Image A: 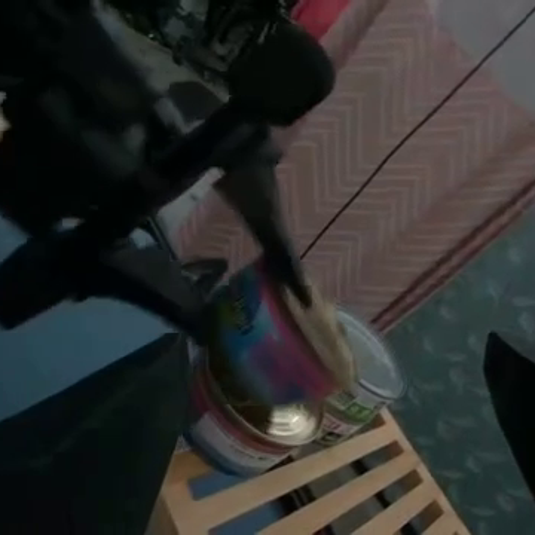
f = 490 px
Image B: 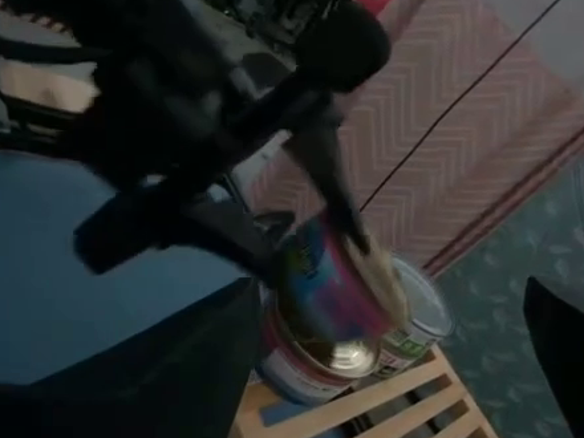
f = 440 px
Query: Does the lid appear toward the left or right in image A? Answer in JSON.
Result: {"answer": "right"}
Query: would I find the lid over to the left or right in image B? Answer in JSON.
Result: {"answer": "right"}
